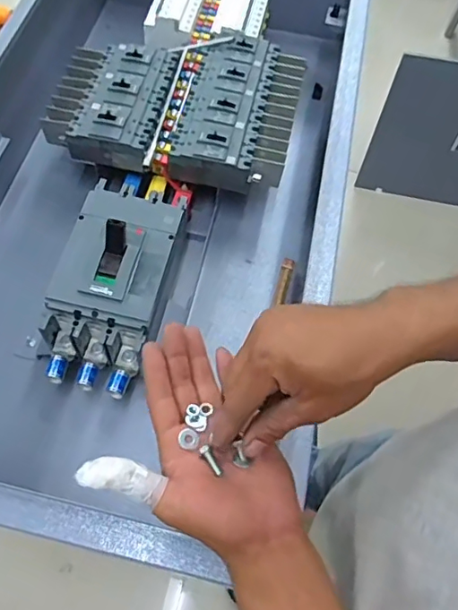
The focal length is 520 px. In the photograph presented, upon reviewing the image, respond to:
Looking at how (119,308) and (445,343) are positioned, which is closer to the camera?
(445,343)

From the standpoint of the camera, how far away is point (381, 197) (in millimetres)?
1878

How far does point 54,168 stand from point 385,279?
1.173m

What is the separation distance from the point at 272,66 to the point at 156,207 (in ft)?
1.172

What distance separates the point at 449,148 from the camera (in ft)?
5.568

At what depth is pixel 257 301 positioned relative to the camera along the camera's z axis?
34.12 inches

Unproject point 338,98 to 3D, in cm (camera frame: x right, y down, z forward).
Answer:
(15.7, -30.4, 77.6)

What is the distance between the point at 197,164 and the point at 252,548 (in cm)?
59.5

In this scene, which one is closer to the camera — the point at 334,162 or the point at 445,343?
the point at 445,343

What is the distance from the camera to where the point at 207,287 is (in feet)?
2.851

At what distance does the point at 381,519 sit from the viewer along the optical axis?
36.5 centimetres

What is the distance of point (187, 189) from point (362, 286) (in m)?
1.035

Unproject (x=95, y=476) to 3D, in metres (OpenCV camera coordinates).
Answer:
(-0.087, 0.110, 0.329)

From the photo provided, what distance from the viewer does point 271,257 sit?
898mm

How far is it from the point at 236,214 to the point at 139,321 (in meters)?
0.360

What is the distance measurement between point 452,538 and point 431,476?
5.4cm

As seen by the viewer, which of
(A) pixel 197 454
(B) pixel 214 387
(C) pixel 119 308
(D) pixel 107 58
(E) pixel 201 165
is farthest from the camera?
(D) pixel 107 58

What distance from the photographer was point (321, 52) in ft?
3.803

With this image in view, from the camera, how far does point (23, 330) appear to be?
79.2 cm

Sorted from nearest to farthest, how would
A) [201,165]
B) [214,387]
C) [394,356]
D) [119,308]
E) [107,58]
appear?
[394,356] → [214,387] → [119,308] → [201,165] → [107,58]

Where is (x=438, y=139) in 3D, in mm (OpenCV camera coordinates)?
(650, -520, 1678)

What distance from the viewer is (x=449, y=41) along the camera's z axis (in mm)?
2232

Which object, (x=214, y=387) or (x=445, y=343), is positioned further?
(x=214, y=387)
